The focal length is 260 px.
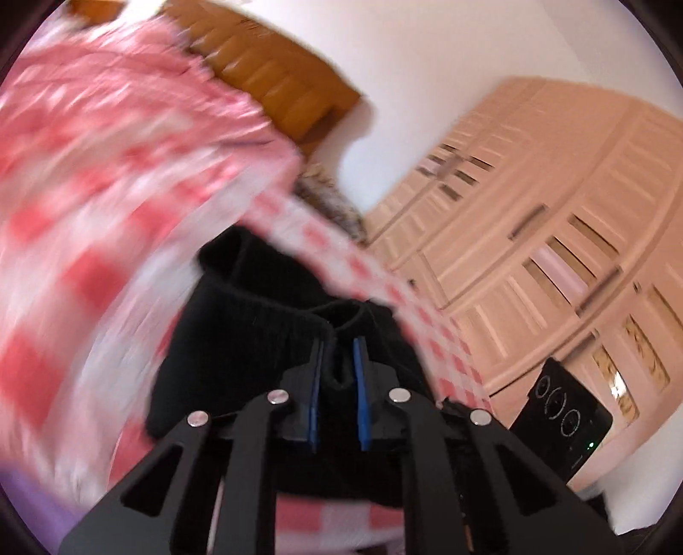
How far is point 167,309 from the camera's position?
0.20 m

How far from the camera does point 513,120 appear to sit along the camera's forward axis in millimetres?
1044

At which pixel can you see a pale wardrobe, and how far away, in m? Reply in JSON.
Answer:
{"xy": [555, 213], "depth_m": 0.684}

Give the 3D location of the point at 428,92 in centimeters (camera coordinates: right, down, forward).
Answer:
(61.0, -132.0, 141.6)

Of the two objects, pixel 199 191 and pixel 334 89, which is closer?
pixel 199 191

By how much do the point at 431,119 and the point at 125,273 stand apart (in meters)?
1.96

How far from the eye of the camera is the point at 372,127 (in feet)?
5.14

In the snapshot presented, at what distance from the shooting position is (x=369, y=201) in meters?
1.90

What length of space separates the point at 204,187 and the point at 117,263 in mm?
221

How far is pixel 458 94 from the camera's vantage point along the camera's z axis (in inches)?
55.37

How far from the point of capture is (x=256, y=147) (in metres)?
1.00

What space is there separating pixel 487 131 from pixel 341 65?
3.322 feet

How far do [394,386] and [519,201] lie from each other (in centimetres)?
109.6

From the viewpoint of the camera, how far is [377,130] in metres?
1.58

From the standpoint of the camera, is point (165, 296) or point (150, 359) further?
point (165, 296)

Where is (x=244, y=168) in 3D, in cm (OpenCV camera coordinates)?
(-20.4, -24.1, 49.5)

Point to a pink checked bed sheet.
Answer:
(64,273)

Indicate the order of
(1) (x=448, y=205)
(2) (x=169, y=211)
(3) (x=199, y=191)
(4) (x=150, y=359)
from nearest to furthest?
(4) (x=150, y=359)
(2) (x=169, y=211)
(3) (x=199, y=191)
(1) (x=448, y=205)

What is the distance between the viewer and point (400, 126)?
1564 millimetres
